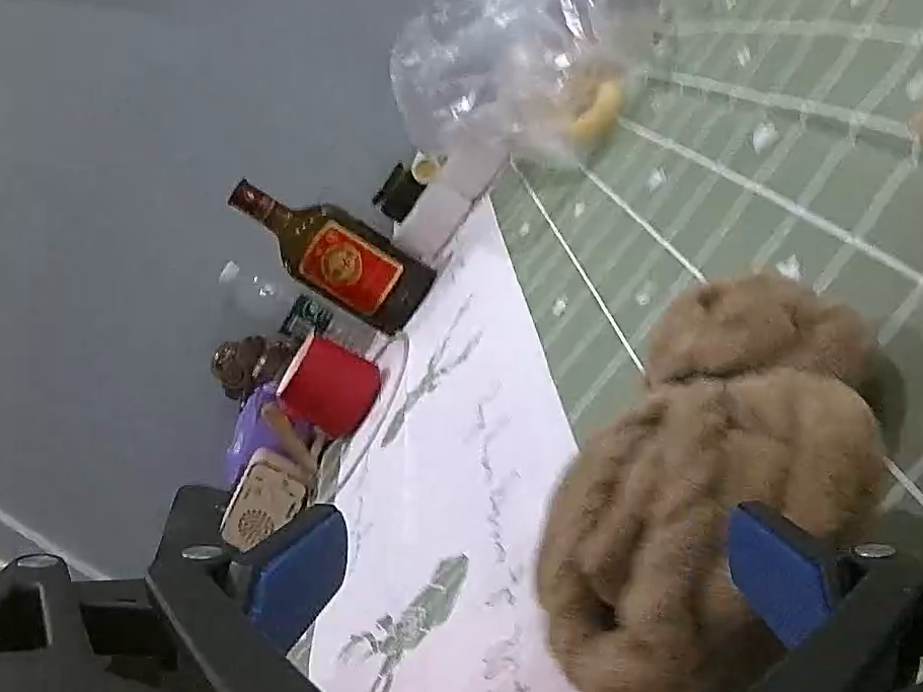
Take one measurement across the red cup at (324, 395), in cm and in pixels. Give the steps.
Actual size: about 8.7 cm
Edge pixels: (309, 422), (350, 351)
Size in the image = sqrt((350 - 309)^2 + (422 - 351)^2) = 82 px
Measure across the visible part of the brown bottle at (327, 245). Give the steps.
Actual size: about 9.4 cm
Edge pixels: (303, 283), (348, 214)
Size in the image = sqrt((348 - 303)^2 + (283 - 214)^2) = 82 px
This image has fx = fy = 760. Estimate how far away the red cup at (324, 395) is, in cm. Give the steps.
Depth = focal length * actual size / size in the image = 760 * 8.7 / 82 = 80.6 cm
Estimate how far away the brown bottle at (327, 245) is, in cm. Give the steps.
Depth = focal length * actual size / size in the image = 760 * 9.4 / 82 = 87.1 cm
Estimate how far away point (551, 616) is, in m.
0.205
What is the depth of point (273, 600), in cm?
10.5
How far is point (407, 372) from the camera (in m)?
0.707
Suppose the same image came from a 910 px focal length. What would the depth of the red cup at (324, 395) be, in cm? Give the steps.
Depth = focal length * actual size / size in the image = 910 * 8.7 / 82 = 96.5 cm
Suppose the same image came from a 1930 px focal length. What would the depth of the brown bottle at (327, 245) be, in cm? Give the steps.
Depth = focal length * actual size / size in the image = 1930 * 9.4 / 82 = 221.2 cm
